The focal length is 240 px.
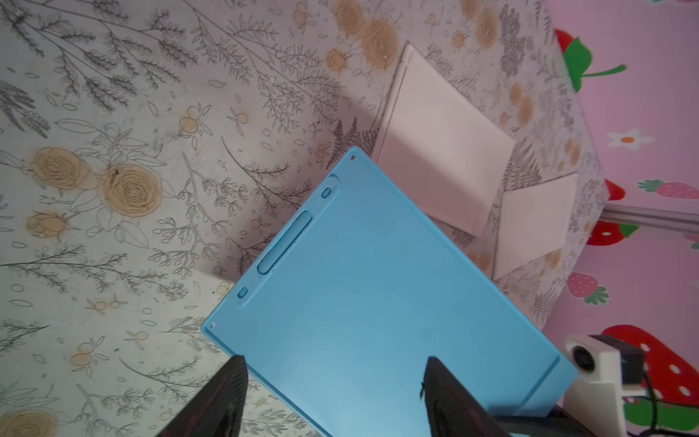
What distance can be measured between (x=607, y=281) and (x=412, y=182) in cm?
67.1

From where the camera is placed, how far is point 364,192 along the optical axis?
0.184 meters

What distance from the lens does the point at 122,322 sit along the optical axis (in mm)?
210

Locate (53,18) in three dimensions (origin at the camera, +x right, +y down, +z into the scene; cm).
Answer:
(-18.5, -12.5, 15.7)

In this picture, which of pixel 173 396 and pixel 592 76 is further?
pixel 592 76

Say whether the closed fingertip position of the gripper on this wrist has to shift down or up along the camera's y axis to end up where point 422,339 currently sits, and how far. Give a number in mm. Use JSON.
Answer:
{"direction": "down", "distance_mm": 39}

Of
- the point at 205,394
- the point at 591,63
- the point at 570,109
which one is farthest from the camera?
the point at 570,109

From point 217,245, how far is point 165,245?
41 mm

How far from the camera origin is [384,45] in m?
0.260

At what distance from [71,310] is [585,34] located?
68.3cm

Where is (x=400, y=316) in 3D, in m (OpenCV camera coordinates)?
(0.048, 0.070, 0.201)

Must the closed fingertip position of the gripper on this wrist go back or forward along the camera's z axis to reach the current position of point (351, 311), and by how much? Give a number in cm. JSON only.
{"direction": "forward", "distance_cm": 10.0}

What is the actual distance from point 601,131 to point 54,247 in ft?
2.641

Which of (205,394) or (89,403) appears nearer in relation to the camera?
(205,394)

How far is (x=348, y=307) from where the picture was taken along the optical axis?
0.195 m

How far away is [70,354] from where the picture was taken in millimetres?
198

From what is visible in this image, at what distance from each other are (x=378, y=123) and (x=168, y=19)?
19.9 cm

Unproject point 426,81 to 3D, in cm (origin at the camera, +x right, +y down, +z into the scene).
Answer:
(10.2, -16.2, 29.2)

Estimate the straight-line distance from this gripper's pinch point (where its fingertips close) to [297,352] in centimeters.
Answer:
11.2

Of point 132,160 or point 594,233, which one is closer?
point 132,160

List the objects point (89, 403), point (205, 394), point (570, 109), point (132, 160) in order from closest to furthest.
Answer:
point (205, 394) < point (132, 160) < point (89, 403) < point (570, 109)

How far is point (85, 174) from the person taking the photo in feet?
0.589

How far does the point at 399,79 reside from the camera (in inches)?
10.80

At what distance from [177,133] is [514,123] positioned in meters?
0.452

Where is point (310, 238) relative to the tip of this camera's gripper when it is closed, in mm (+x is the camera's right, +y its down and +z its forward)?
(-24, -41, 87)

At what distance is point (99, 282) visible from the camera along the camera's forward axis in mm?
197

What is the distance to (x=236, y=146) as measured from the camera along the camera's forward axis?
0.220m
